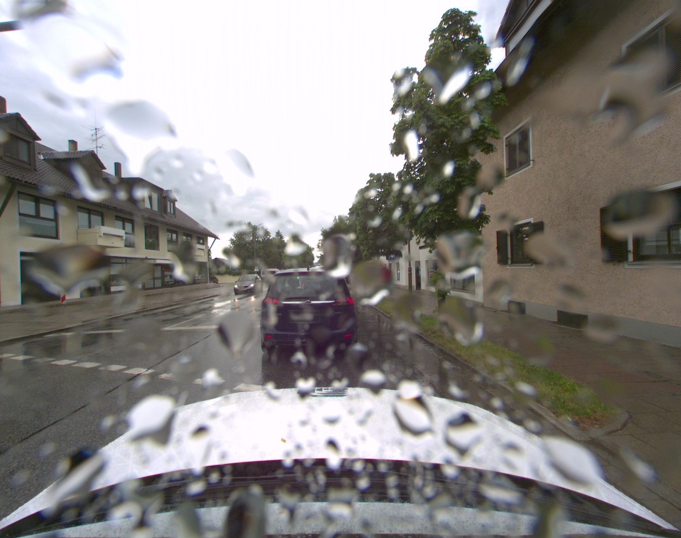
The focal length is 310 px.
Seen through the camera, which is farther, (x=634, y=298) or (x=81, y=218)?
(x=81, y=218)

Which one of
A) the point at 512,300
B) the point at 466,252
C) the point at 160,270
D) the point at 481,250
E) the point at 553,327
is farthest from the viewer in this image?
the point at 160,270

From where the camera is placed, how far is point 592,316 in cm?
738

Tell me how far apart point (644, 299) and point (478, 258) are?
6.67 m

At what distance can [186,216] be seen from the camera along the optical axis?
36.7 m

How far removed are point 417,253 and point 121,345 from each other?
21785 millimetres

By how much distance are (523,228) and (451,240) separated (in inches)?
181

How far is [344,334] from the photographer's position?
525cm

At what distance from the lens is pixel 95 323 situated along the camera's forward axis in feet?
35.3

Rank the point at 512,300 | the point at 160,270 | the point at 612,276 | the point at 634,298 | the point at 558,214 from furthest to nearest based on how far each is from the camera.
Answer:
1. the point at 160,270
2. the point at 512,300
3. the point at 558,214
4. the point at 612,276
5. the point at 634,298

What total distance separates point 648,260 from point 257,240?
195 ft

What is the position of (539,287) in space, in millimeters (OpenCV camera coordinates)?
(5537, 531, 9171)

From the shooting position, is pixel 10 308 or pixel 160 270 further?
pixel 160 270

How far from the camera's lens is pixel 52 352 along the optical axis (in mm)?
12146

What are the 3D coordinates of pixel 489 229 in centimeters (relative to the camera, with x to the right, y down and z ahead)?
(541, -141, 1184)

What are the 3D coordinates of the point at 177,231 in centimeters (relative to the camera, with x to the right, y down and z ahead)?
(-1651, -369, 2995)

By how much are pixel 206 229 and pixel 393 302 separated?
31287 mm

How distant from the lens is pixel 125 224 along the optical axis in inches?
875

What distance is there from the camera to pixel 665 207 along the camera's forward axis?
21.8 feet

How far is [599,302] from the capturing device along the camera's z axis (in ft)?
23.5

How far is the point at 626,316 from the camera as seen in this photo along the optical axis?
6.57 metres

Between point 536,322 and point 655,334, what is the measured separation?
2.55m

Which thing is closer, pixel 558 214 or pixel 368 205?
pixel 558 214
